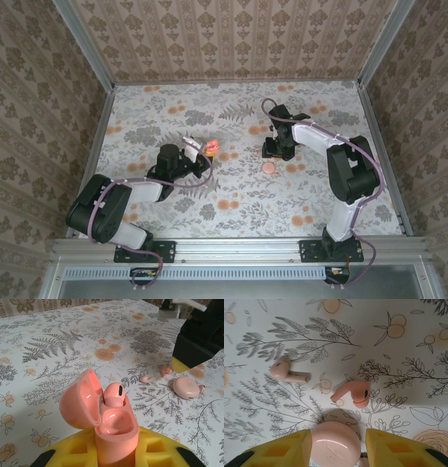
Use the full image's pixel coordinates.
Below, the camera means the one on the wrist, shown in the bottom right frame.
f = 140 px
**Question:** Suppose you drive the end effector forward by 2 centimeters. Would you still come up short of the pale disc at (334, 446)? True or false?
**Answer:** False

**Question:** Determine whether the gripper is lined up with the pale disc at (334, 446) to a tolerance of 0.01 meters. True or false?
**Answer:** False

